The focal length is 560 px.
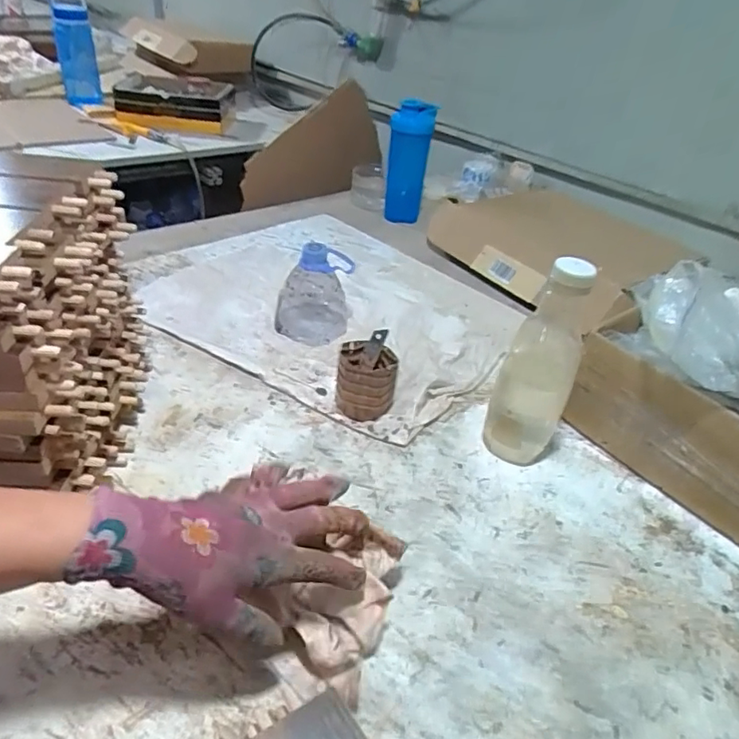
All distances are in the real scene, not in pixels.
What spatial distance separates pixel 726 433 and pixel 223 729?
50.1 cm

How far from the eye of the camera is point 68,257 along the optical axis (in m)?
0.439

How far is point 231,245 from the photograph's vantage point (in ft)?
3.404

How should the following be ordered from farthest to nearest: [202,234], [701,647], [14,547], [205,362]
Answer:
1. [202,234]
2. [205,362]
3. [701,647]
4. [14,547]

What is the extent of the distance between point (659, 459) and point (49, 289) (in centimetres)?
60.5

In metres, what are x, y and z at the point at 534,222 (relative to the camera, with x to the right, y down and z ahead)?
(0.313, -0.278, 1.066)

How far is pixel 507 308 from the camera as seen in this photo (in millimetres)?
908

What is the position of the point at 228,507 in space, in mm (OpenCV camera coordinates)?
(-95, 93, 377)

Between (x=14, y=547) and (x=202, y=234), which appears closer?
(x=14, y=547)

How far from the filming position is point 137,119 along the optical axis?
1772 millimetres

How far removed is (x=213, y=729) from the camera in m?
0.380

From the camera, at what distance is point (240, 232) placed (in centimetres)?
108.7

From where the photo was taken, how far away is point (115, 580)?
1.037 ft

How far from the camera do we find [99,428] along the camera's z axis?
0.512 m

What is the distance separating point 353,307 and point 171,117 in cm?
130.0

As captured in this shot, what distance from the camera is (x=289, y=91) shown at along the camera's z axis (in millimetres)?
2244

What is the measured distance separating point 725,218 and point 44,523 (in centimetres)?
123.7

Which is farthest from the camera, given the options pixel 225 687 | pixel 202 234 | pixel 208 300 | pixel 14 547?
pixel 202 234

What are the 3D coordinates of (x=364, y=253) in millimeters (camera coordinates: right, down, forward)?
(-10, -215, 1047)

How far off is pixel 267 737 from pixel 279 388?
405 millimetres

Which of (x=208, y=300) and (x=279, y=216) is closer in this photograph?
(x=208, y=300)

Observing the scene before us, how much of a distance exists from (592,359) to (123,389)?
0.510 metres

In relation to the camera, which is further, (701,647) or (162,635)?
(701,647)
